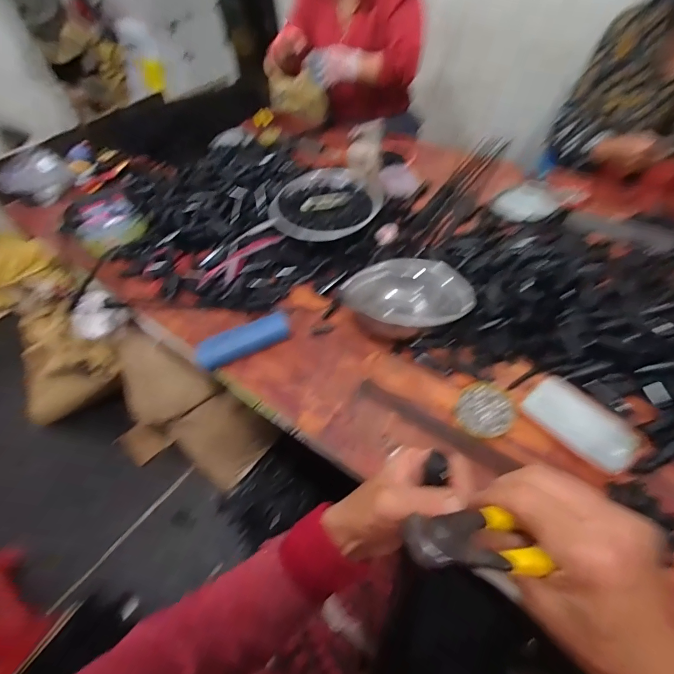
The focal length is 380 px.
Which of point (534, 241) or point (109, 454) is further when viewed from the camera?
point (109, 454)

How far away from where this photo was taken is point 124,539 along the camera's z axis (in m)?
1.22

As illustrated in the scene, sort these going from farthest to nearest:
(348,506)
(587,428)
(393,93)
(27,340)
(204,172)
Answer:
(393,93) → (27,340) → (204,172) → (587,428) → (348,506)

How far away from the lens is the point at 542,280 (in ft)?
2.16

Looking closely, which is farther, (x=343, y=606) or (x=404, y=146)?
(x=404, y=146)

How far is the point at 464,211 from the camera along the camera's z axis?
0.90 m

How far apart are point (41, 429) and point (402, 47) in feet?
6.40

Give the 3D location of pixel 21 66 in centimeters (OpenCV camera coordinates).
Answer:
(-158.8, -136.0, 192.0)

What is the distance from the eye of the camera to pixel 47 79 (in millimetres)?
2056

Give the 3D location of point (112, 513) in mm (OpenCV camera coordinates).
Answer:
(-737, 581, 1255)

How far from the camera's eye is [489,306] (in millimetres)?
661

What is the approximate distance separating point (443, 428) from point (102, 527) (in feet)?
4.00

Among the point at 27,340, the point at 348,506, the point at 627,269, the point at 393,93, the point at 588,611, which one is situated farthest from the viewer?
the point at 393,93

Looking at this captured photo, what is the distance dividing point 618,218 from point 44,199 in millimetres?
1496

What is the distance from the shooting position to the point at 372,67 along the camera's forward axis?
1.16 m

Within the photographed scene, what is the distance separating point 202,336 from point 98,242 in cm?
40.3

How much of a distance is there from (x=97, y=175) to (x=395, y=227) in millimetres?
968

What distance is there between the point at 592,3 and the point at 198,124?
1.53 m

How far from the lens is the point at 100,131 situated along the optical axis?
3.907 ft

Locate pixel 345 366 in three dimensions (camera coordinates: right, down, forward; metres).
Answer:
(0.014, 0.050, 0.644)

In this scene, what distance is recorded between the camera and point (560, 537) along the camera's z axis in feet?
0.71

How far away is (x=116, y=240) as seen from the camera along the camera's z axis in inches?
35.12
